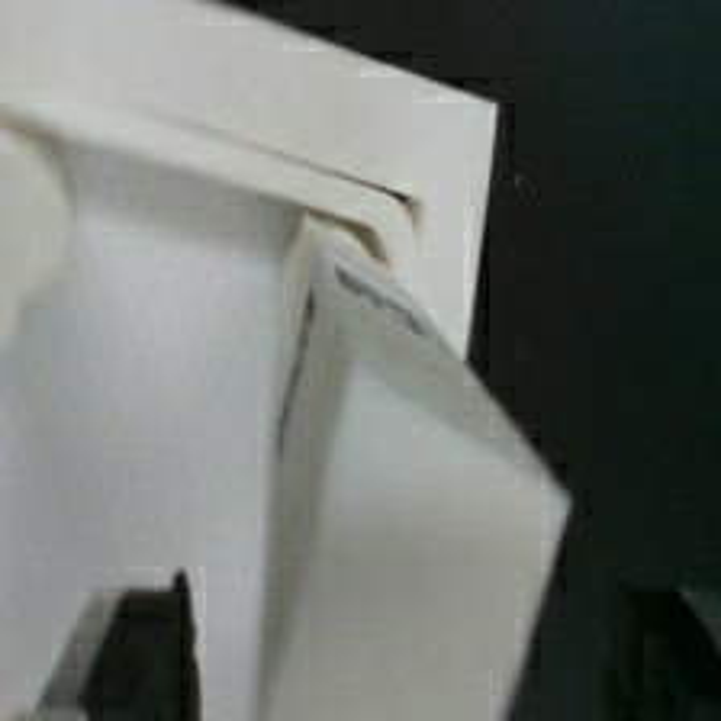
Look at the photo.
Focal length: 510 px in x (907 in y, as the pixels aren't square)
How far away does the point at column 497, row 365 sit from the point where this was shot?
202 millimeters.

How far away does the point at column 207, row 297 sit from the point where this was shot?
182 millimeters.

How far away does the point at column 114, row 490 sit from the point where this was shot?
185 millimeters.

How far away does the point at column 82, row 500 sit from the point where this was shot?
184 millimeters.

How far away does the point at column 33, row 429 sit from the point where this was shot?
179 millimeters.

How far away does the point at column 574, row 471 sit from the point where this was shot?
213 millimeters.

